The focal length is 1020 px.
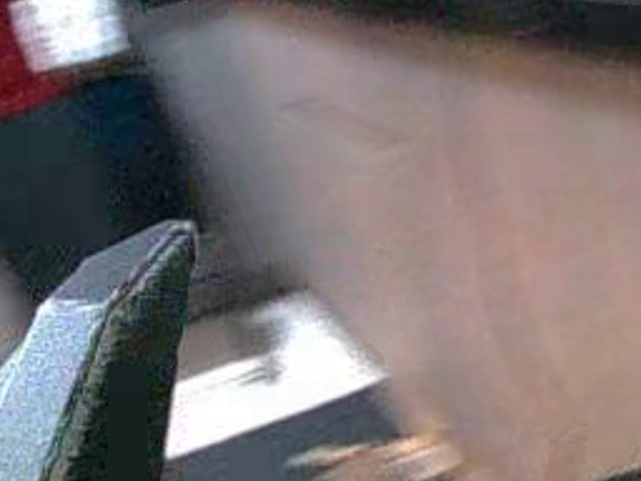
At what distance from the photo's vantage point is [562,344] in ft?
3.158

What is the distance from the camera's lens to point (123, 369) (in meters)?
0.085

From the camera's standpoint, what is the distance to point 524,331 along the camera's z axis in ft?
3.363

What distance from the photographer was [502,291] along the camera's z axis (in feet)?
3.438

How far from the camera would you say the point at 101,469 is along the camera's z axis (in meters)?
0.081
